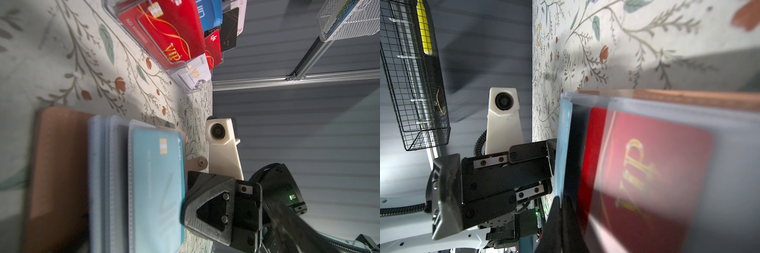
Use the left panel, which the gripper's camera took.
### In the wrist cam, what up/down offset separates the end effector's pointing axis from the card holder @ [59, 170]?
Up by 3.9 cm

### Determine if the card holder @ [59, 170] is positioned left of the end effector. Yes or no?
Yes

